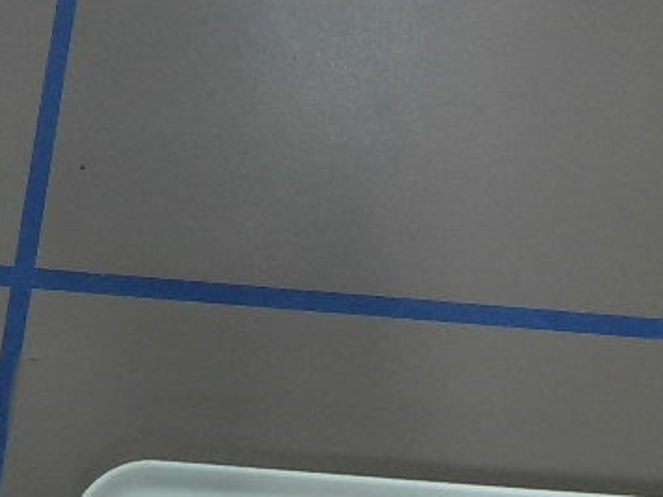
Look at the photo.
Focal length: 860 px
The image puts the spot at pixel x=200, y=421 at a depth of 393 mm.
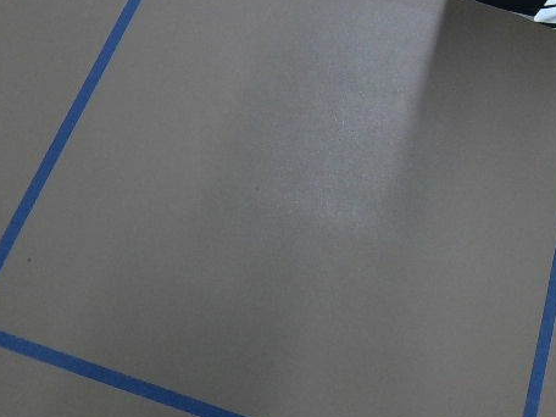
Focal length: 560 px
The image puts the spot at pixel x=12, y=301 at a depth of 406 mm.
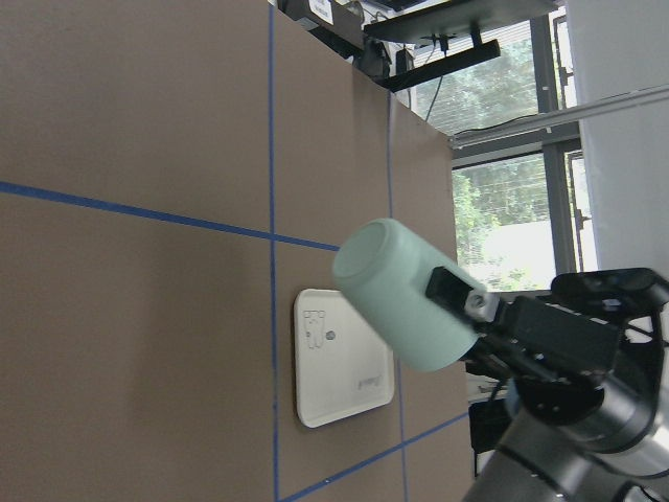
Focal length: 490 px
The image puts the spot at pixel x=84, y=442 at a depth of 498 mm.
